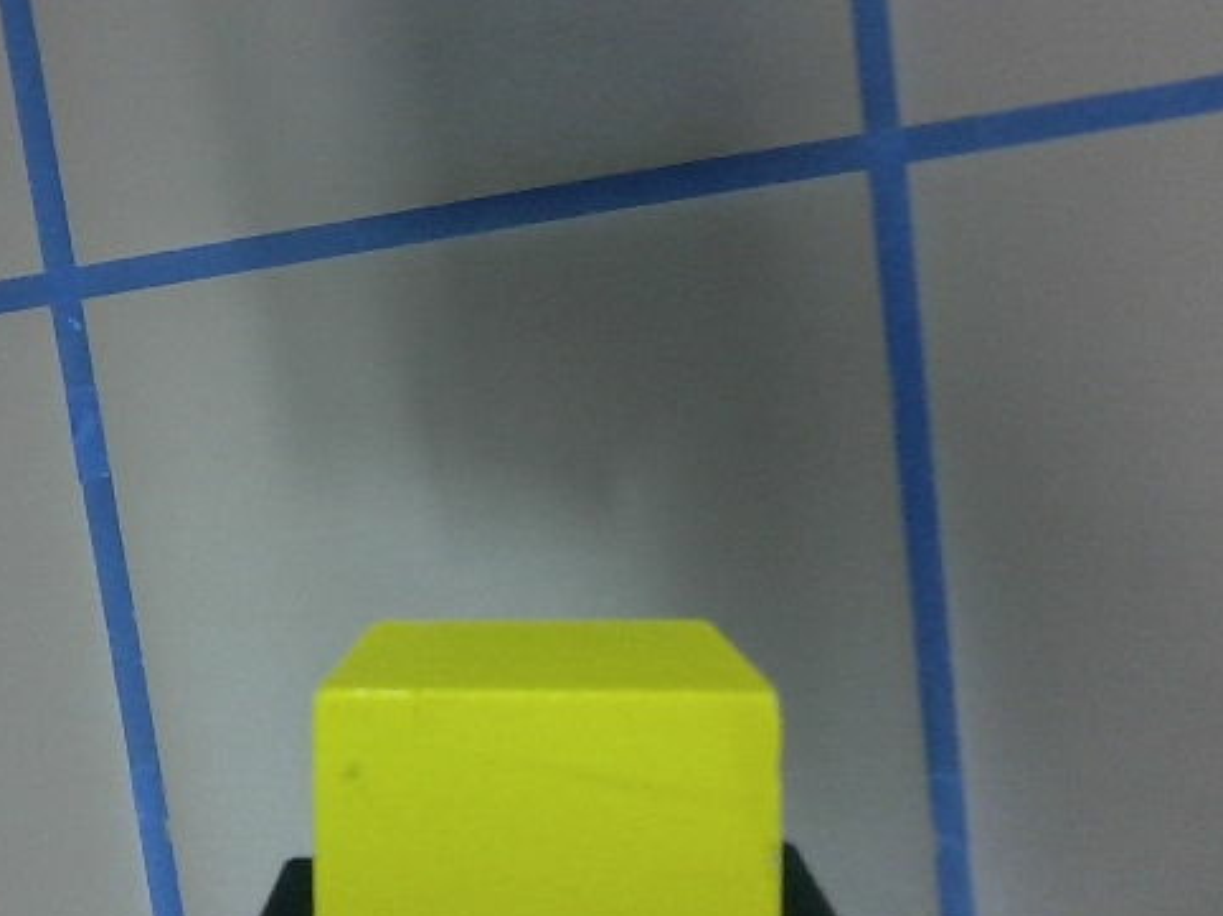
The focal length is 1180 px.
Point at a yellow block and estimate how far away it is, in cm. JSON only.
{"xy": [549, 828], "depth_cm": 13.4}
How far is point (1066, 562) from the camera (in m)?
0.331
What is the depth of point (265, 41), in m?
0.340
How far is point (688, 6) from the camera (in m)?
0.327
